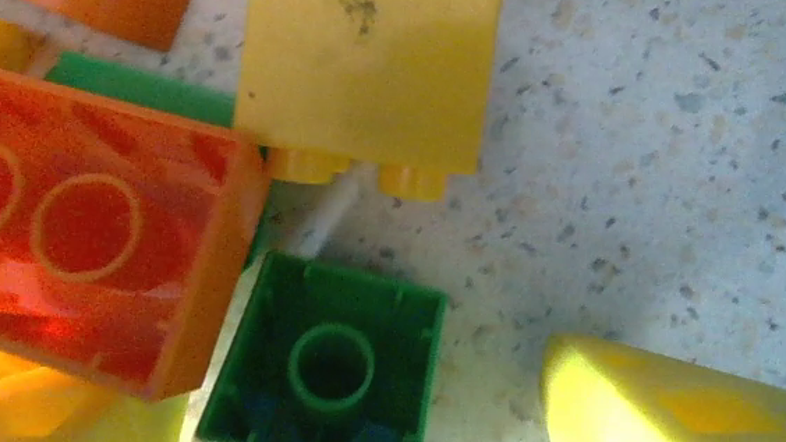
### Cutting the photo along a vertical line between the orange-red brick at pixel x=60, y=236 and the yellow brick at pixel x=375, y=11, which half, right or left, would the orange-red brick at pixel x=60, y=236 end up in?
Left.

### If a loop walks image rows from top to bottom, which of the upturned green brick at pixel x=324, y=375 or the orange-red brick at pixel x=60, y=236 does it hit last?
The upturned green brick.

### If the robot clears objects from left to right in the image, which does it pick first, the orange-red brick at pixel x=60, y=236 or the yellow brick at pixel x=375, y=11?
The orange-red brick.

